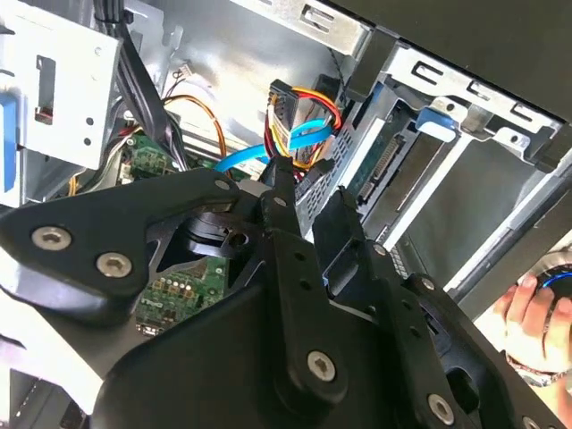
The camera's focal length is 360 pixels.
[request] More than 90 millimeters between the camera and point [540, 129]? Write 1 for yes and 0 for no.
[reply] 1
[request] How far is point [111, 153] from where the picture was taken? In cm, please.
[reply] 30.9
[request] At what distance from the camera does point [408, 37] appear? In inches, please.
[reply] 4.9
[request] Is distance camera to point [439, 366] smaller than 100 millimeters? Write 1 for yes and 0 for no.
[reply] 1
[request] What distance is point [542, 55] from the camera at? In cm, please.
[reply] 12.7
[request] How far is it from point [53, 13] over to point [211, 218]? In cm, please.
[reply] 10.6
